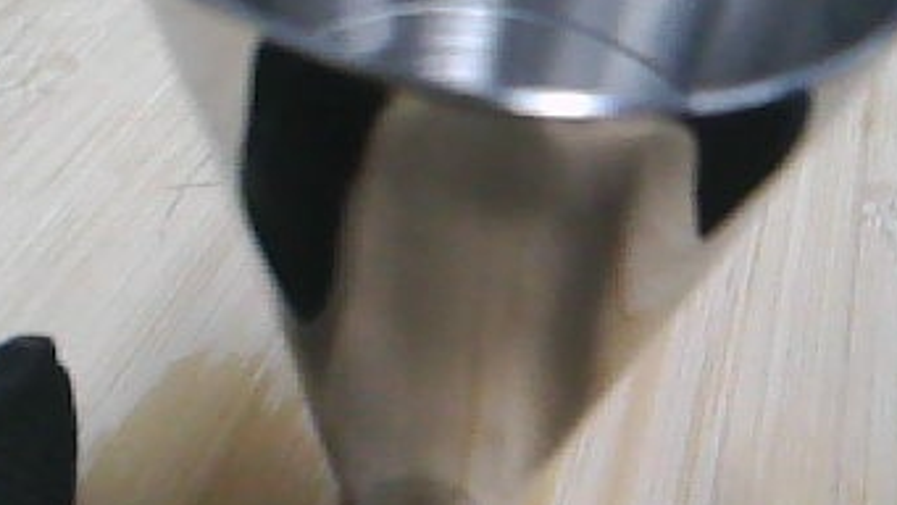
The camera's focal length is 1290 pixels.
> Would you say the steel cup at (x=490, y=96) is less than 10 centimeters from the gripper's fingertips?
yes
